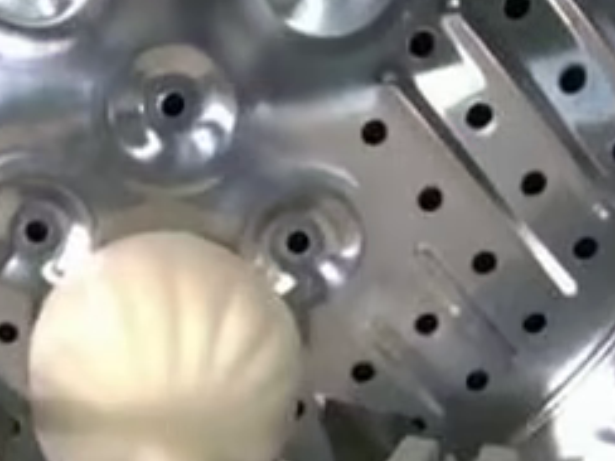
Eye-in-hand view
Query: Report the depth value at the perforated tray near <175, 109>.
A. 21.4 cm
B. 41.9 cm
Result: A.
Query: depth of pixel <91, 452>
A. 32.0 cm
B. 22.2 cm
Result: B.
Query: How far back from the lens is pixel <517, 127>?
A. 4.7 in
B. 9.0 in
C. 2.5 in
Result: B.
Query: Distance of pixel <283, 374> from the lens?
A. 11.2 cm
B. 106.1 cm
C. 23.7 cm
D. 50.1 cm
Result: C.
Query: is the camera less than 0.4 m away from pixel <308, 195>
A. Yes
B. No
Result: A.
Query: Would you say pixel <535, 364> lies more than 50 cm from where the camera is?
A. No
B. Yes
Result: A.
